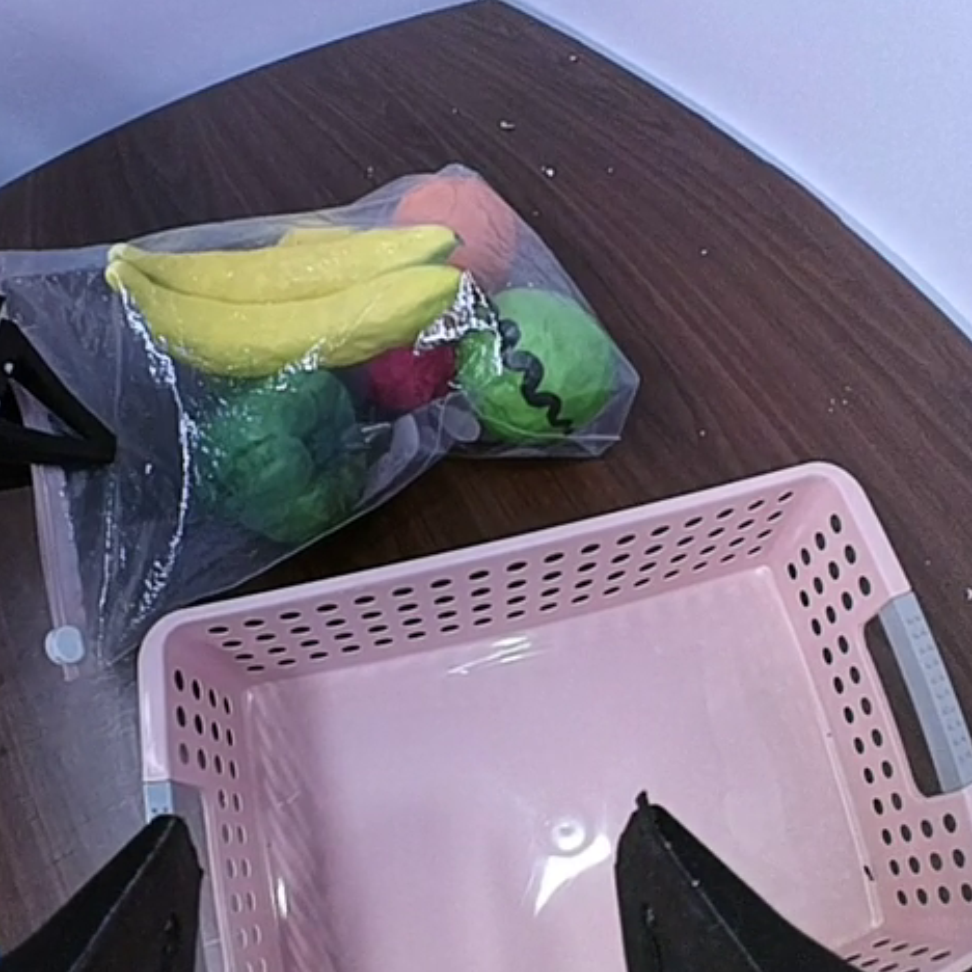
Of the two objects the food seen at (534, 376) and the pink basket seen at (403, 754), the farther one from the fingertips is the food.
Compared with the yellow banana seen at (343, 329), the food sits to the right in the photo.
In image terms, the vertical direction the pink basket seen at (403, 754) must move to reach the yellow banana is up.
